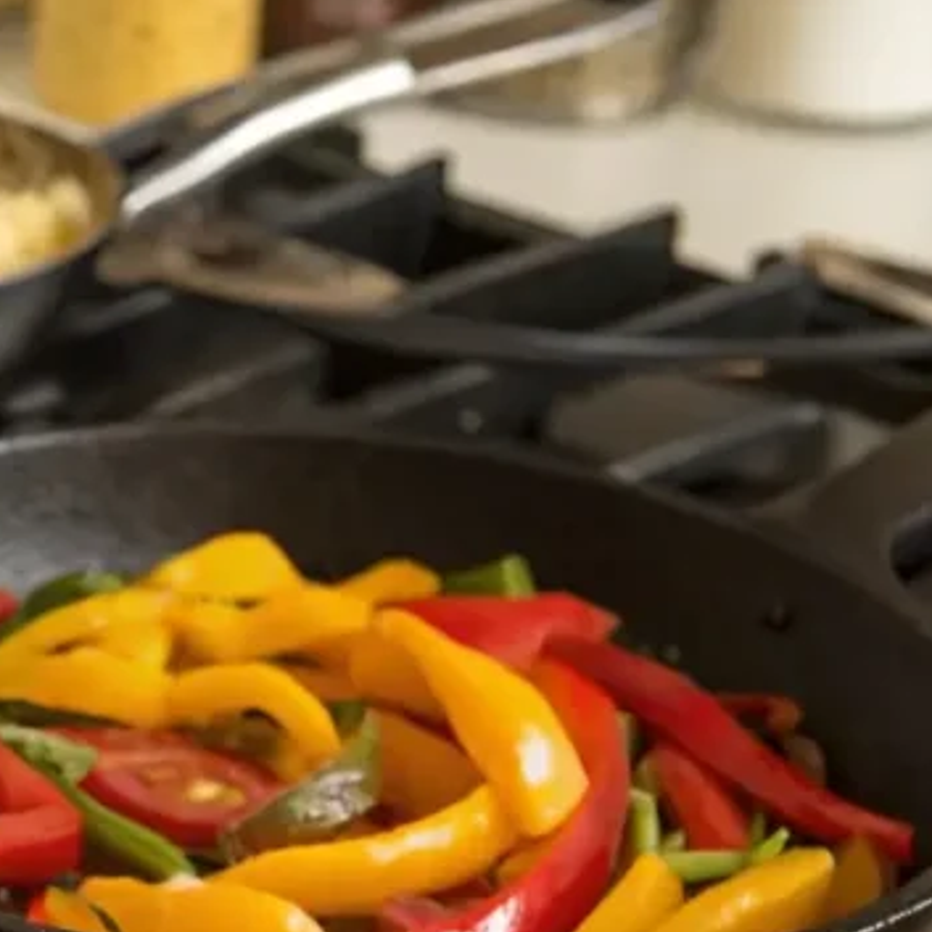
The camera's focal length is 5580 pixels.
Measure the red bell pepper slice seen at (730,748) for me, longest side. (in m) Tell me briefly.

Maybe 0.10 metres.

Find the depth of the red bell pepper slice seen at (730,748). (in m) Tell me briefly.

Roughly 1.32 metres.

